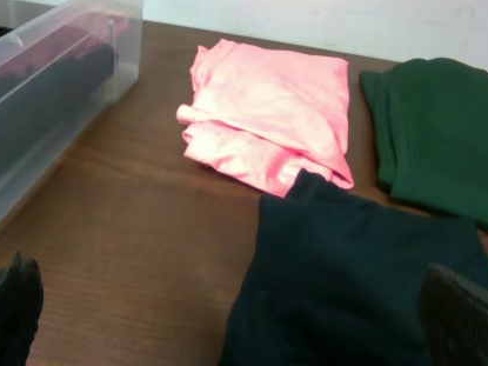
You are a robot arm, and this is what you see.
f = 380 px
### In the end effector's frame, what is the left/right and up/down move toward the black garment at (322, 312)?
5.4 centimeters to the right; 10.6 centimeters down

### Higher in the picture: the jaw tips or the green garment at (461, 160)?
The green garment at (461, 160)

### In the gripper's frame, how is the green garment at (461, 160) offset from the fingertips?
20.6 centimeters to the right; 7.6 centimeters down; 23.5 centimeters forward

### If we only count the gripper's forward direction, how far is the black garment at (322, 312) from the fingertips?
9.2 centimeters

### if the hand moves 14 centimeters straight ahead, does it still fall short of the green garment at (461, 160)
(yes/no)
Yes

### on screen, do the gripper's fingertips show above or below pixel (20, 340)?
Above

